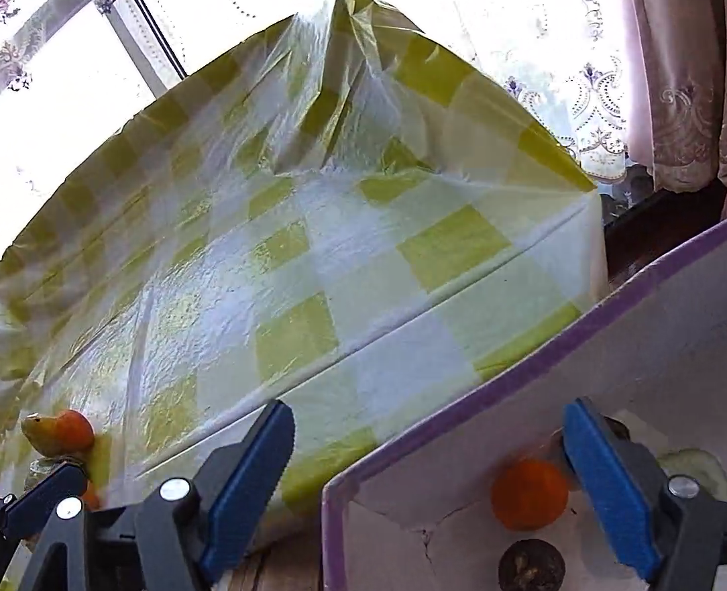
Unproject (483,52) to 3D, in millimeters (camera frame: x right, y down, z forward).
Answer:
(231, -510, 729)

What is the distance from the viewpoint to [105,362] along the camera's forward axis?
0.383 meters

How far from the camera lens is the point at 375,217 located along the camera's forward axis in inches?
12.11

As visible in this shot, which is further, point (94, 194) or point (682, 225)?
point (682, 225)

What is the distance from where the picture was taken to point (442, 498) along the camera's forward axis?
21.5cm

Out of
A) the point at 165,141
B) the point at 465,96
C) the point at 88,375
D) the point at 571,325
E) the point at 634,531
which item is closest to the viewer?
the point at 634,531

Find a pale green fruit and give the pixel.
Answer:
(701, 471)

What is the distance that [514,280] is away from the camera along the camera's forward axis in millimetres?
207

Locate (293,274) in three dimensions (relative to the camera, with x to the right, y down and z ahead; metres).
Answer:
(-0.053, -0.015, 0.306)

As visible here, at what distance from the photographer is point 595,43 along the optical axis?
72.0 cm

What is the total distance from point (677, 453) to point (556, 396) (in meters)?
0.084

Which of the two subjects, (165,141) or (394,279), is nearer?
(394,279)

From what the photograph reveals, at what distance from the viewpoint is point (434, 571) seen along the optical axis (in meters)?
0.218

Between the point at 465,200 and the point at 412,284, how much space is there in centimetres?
7.7

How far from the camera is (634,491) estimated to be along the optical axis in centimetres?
6.5

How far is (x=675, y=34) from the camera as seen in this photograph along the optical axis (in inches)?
22.02

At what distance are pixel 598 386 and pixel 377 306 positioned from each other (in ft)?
0.456

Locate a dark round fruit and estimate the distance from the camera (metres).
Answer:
(531, 571), 0.173 metres

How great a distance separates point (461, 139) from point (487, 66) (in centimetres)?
65.3
